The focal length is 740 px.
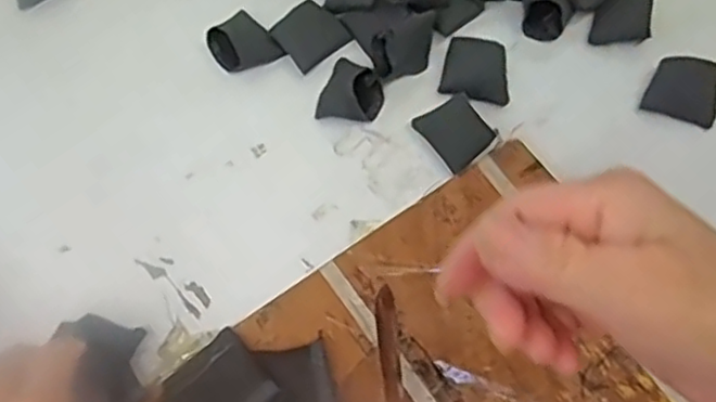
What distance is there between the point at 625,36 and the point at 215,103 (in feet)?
0.850

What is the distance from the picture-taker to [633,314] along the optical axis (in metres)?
0.230

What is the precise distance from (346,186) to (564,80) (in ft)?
0.492

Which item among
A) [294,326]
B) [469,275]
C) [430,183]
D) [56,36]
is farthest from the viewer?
[56,36]

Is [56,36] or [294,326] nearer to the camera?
[294,326]

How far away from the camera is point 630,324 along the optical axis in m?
0.232

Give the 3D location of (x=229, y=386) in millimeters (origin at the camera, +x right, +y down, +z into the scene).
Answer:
(-64, 93, 370)

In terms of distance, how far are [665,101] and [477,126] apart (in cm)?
11.5

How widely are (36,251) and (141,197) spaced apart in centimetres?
6.7

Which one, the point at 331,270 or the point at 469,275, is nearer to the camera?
the point at 469,275

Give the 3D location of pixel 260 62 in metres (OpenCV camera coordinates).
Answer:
(-0.062, -0.088, 0.467)

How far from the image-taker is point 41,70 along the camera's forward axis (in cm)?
48.2

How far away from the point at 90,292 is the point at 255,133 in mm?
132

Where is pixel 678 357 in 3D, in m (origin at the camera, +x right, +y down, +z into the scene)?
(0.099, 0.048, 0.231)

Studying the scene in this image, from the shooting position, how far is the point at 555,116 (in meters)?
0.448

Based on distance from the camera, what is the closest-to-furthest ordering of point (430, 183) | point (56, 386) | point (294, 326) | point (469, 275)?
point (469, 275) < point (56, 386) < point (294, 326) < point (430, 183)

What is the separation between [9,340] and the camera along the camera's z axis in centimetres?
39.9

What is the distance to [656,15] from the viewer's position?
46.4 centimetres

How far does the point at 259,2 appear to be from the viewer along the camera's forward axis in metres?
0.485

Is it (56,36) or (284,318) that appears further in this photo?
(56,36)

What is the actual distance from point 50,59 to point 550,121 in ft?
1.063

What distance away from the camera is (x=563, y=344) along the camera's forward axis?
27.2 cm

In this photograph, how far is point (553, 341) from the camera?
0.269m
